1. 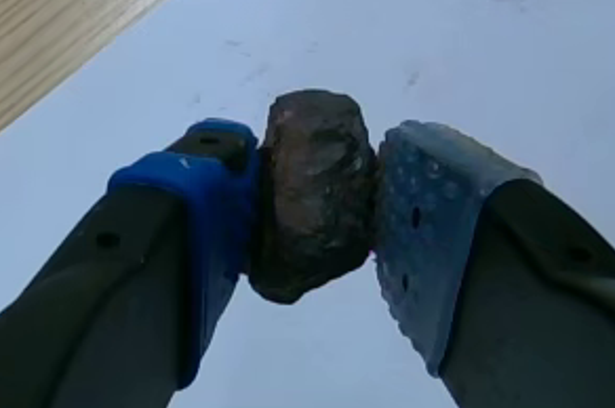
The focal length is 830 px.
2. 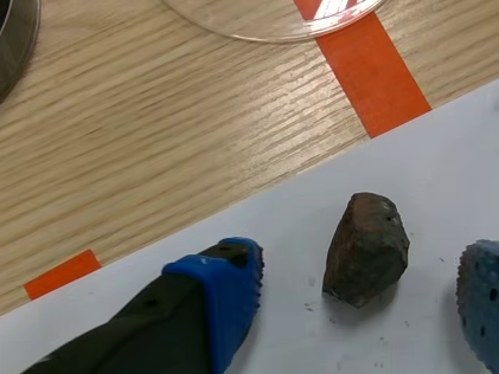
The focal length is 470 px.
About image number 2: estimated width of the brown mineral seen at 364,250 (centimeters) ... 1.9
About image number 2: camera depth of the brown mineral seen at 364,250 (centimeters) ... 10.7
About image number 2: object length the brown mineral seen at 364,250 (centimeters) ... 2.7
